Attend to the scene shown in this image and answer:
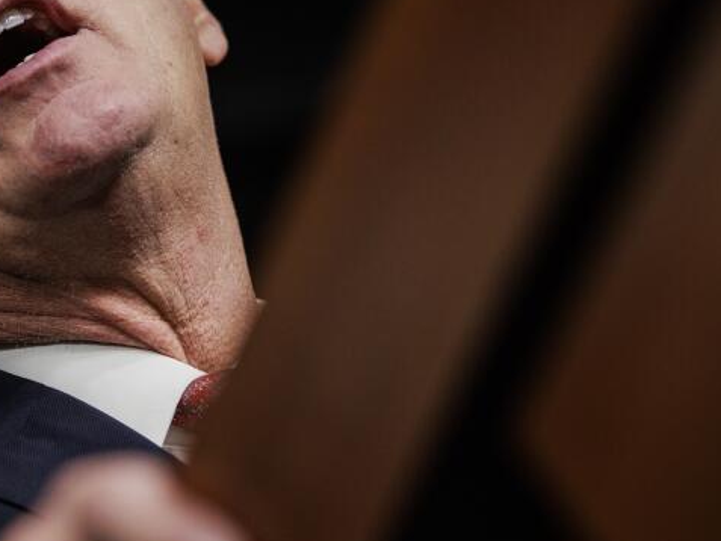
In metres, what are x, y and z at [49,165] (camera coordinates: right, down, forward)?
(-0.24, -0.08, 1.40)

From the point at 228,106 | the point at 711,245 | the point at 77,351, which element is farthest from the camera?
the point at 228,106

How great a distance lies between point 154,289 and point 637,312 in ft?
3.53

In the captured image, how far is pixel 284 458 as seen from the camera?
50cm

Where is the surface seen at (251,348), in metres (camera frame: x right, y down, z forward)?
(-0.03, 0.02, 0.53)

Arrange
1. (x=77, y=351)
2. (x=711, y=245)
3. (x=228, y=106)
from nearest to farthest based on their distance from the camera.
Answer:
(x=711, y=245)
(x=77, y=351)
(x=228, y=106)

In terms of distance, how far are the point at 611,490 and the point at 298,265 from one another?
114 millimetres

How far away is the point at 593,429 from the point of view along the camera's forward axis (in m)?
0.47

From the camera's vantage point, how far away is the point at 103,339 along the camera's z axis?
1470 millimetres

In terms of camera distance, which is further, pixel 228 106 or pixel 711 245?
pixel 228 106

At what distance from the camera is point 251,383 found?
0.53m

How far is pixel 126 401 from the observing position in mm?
1384

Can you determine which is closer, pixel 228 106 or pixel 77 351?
pixel 77 351

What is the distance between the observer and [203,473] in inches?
20.6

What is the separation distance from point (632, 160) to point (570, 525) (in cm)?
10

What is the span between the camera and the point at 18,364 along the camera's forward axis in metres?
1.46

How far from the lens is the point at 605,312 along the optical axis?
473 mm

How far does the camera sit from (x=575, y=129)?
18.2 inches

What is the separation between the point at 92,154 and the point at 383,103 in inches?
35.7

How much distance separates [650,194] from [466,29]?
0.07m

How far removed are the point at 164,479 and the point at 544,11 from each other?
17cm

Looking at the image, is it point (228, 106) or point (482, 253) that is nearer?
point (482, 253)

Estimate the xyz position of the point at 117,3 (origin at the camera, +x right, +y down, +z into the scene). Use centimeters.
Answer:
(-21, -23, 154)
